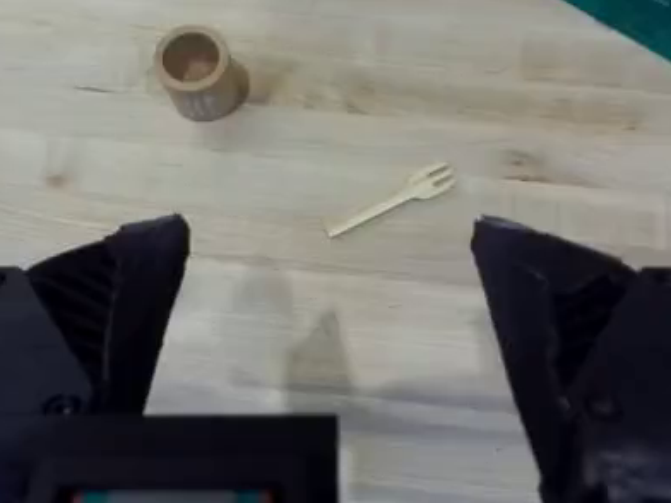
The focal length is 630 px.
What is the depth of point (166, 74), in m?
0.476
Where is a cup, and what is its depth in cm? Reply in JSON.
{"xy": [194, 69], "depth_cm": 51.1}
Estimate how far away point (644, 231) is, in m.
0.493
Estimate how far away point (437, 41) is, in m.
0.547
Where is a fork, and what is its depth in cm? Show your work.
Location: (392, 202)
Endpoints: (327, 233), (452, 171)
Span in pixels = sqrt((452 - 327)**2 + (233 - 171)**2) = 140 px
Actual span ~ 11.4 cm
Distance from the camera = focal length * actual span / span in pixels = 630 * 11.4 / 140 = 51.3 cm
